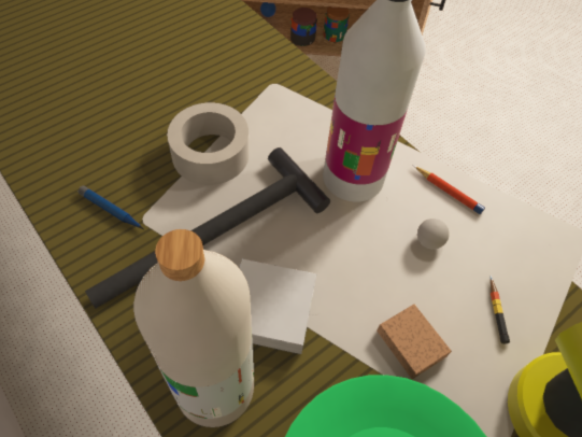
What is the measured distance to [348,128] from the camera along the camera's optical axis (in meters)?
0.64

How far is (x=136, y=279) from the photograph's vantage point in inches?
25.40

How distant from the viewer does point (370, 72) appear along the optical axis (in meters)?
0.55

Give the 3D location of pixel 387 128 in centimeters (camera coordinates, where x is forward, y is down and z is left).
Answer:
(62.5, -10.5, -11.3)

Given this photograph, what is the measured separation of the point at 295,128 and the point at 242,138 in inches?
4.34

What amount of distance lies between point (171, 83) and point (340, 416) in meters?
0.57

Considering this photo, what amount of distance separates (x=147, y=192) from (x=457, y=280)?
429mm

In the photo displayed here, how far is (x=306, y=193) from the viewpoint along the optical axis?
2.371 ft

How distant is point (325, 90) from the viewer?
0.86m

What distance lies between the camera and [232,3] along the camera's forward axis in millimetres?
975

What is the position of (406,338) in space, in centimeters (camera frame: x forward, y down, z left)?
(62.0, 13.7, -13.1)

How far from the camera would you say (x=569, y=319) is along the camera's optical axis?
666 mm

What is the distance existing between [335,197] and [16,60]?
1.910 feet

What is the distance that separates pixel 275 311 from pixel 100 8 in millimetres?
678

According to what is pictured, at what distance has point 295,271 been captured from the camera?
65.0cm

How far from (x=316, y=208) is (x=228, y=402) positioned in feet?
0.96

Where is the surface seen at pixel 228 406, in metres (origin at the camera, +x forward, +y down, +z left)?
(0.523, 0.183, 0.061)

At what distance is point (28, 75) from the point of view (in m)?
0.85
